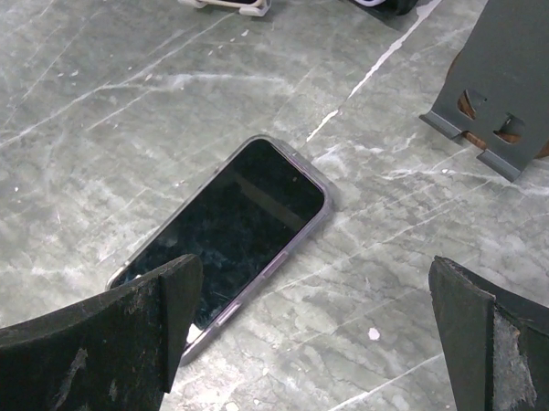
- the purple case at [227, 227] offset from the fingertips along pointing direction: 7.5 centimetres.
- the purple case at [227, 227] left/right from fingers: 5.9 centimetres left.
